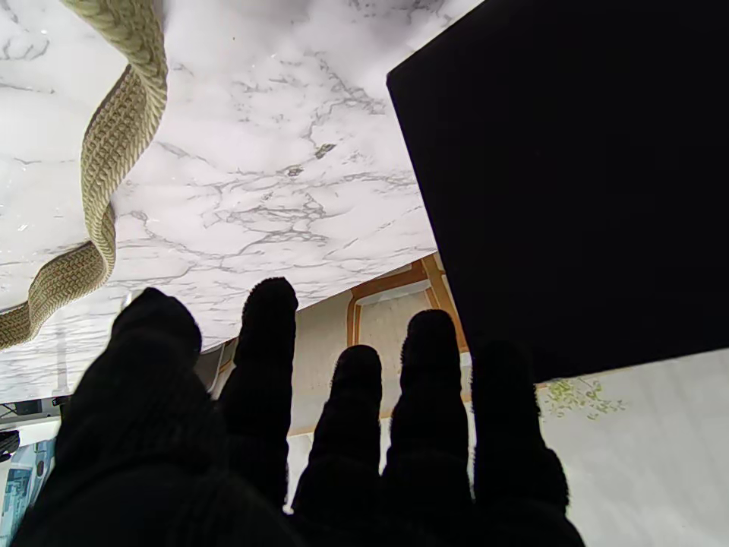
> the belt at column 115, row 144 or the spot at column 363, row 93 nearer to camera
The belt at column 115, row 144 sits closer.
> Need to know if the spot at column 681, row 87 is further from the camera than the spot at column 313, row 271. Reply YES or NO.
NO
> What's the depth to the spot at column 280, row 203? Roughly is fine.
It's 28 cm away.
